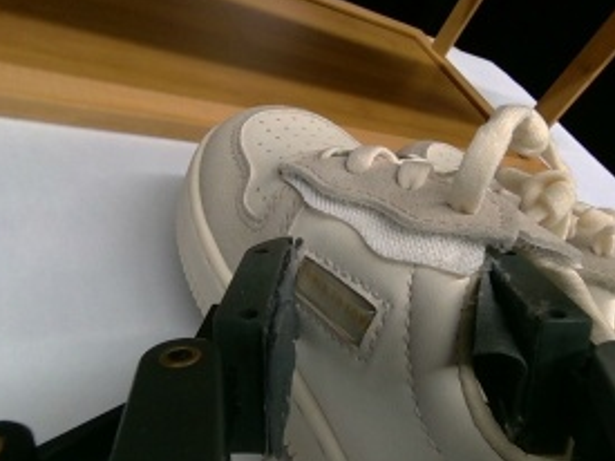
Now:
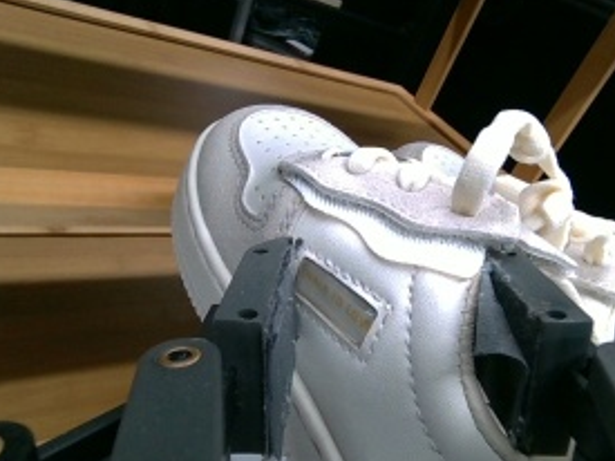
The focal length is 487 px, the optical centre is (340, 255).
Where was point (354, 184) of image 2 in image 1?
moved
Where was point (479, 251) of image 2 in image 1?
moved
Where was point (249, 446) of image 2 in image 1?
on the gripper
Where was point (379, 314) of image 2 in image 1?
moved
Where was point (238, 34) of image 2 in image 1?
out of view
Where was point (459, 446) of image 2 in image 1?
moved
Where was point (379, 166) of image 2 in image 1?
moved
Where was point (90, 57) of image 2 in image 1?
out of view
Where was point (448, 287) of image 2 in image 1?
moved
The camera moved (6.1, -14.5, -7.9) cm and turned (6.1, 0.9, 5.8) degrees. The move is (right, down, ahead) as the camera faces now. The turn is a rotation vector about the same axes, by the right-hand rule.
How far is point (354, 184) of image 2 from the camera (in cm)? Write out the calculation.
Match in image 1: it moved, so can't triangulate
Estimated depth ~ 11.6 cm
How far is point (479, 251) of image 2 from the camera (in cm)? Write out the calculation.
Match in image 1: it moved, so can't triangulate
Estimated depth ~ 9.9 cm
